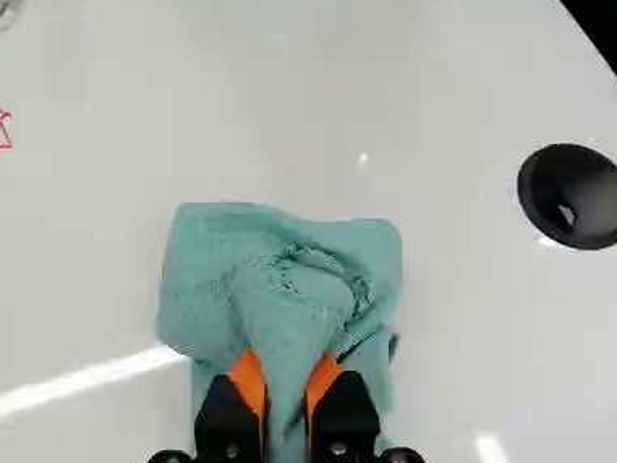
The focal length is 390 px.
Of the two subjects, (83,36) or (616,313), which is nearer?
(616,313)

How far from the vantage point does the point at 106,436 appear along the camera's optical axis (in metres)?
0.211

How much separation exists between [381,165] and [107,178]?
0.680 ft

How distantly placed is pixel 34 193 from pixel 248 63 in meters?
0.198

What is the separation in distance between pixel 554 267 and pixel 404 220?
0.111 meters

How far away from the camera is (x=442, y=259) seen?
28.2cm

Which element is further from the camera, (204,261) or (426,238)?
(426,238)

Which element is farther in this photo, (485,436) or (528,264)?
(528,264)

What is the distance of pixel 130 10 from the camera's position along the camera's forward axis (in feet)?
1.212

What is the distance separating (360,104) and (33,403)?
0.319 meters

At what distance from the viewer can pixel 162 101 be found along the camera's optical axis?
327 mm

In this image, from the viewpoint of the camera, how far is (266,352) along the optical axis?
5.38 inches

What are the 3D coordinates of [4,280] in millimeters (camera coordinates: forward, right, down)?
(250, -208, 33)

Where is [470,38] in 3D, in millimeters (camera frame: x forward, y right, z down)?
(377, 140, -166)

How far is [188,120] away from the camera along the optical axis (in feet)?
1.050

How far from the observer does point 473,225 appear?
0.968ft

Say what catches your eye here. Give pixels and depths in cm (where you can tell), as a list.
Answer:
- towel (282, 280)
- black disc (575, 196): 31.0 cm
- desk (63, 263): 26.0 cm

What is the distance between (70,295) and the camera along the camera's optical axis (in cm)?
24.9
